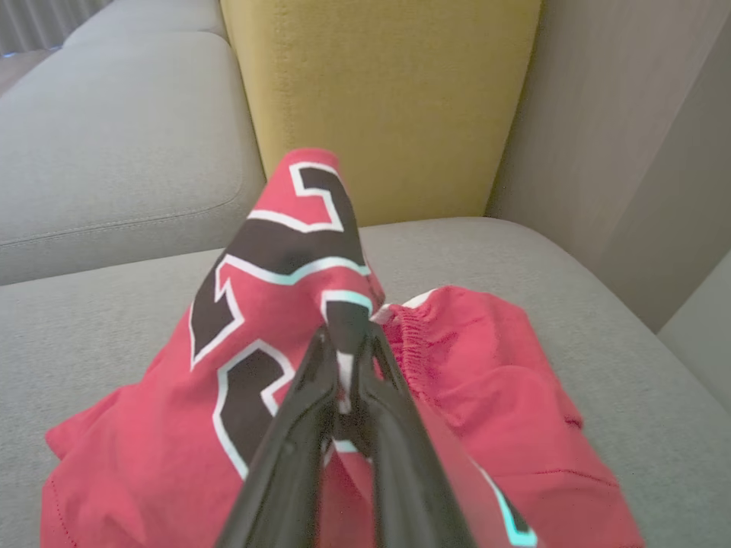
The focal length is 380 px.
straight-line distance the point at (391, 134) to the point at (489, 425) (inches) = 13.4
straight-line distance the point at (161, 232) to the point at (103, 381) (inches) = 11.4
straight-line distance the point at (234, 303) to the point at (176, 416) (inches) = 1.6
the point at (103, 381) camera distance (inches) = 9.3
